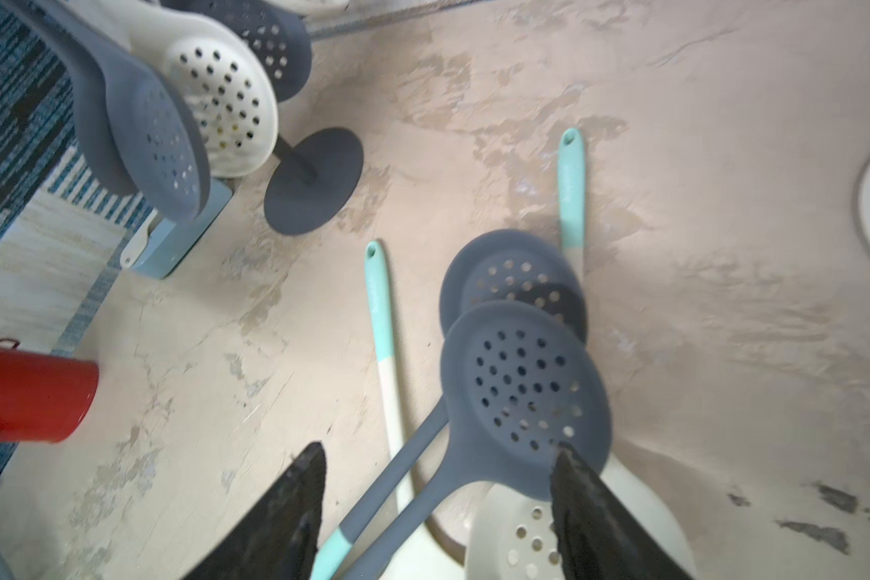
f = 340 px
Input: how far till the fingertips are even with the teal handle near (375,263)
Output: 0.213 m
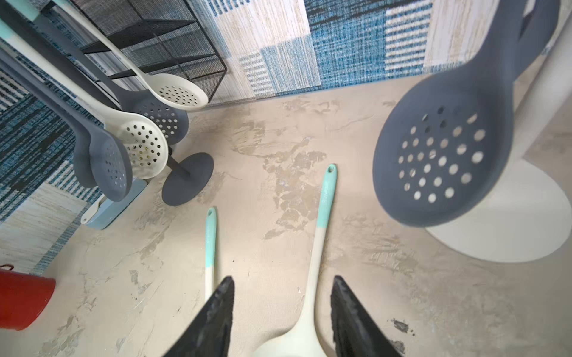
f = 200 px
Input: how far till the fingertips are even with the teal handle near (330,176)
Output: 0.228 m
